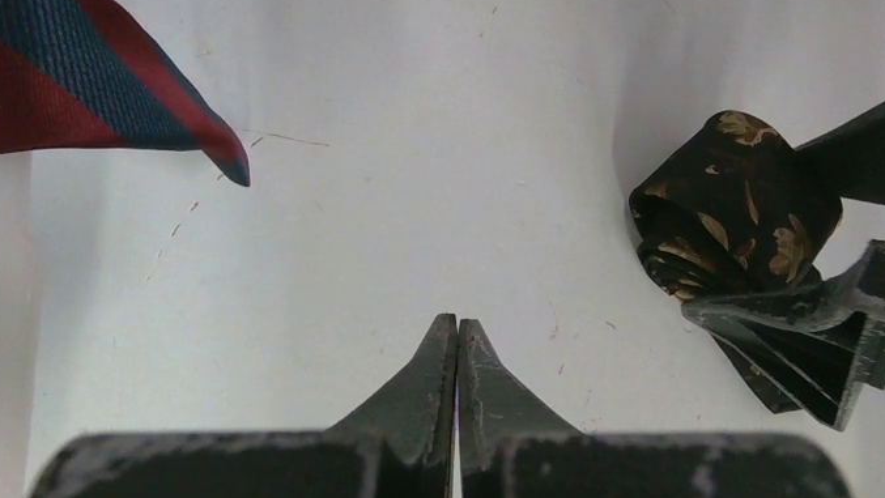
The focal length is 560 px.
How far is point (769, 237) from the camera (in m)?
0.250
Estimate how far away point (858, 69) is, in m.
0.389
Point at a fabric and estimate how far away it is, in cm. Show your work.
Location: (736, 216)
Edges: (667, 291), (801, 164)
Apparent size = sqrt((801 - 667)^2 + (291 - 164)^2) = 185 px
True size ≈ 8.5 cm
Depth = focal length * true size / apparent size = 560 * 8.5 / 185 = 25.7 cm
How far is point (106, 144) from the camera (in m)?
0.117
